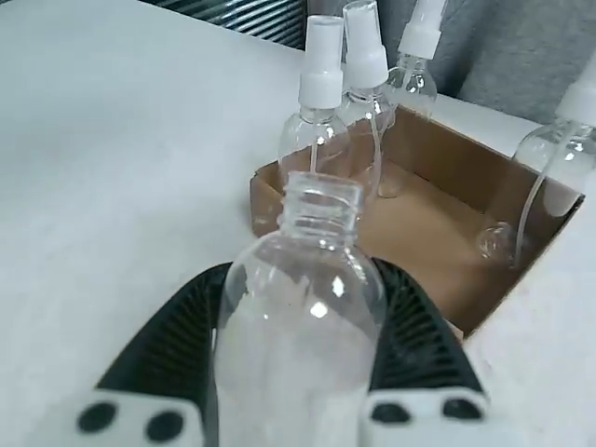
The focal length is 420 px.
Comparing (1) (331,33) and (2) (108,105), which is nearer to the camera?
(1) (331,33)

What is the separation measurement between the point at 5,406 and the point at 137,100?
0.34m

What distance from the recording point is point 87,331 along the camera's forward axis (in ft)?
0.83

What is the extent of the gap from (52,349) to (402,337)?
0.740 ft

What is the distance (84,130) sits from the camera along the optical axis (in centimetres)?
41.0

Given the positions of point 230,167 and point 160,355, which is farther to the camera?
point 230,167

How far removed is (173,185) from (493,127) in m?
0.34

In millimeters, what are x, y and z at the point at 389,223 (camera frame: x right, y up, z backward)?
(66, 0, -331)

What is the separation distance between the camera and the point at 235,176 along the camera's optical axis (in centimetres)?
37.7

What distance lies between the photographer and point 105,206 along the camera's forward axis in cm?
33.4

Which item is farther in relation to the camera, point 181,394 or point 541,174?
point 541,174

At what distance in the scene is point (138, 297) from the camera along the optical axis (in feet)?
0.90

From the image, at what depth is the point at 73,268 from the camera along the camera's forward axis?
286mm

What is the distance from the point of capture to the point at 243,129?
17.18 inches

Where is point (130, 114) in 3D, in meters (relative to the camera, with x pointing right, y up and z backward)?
(-0.183, 0.115, -0.440)

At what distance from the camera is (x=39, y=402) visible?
21.8 centimetres

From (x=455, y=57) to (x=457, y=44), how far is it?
0.045 feet
